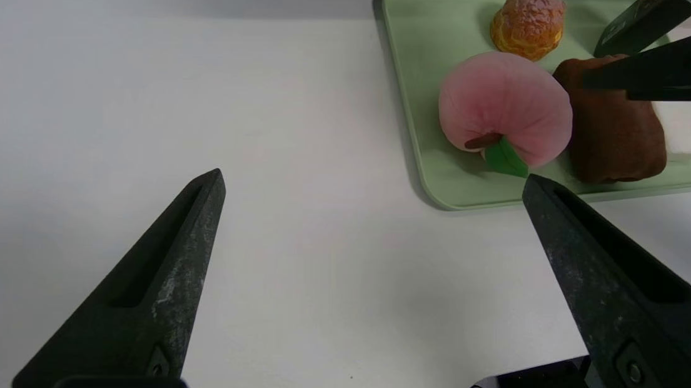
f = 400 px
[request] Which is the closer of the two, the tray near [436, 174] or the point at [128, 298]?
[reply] the point at [128, 298]
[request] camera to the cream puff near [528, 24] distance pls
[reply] about 42 centimeters
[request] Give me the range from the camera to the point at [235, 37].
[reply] about 39 centimeters
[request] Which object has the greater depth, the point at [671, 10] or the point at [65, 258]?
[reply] the point at [671, 10]
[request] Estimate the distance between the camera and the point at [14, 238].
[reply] about 29 centimeters
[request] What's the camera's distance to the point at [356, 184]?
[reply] about 37 centimeters
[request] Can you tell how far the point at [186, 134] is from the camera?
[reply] about 35 centimeters
